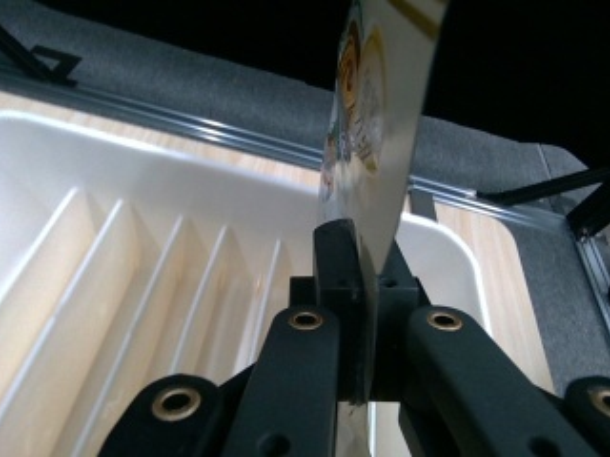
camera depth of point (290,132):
133cm.
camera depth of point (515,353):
28cm.
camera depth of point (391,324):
8cm.
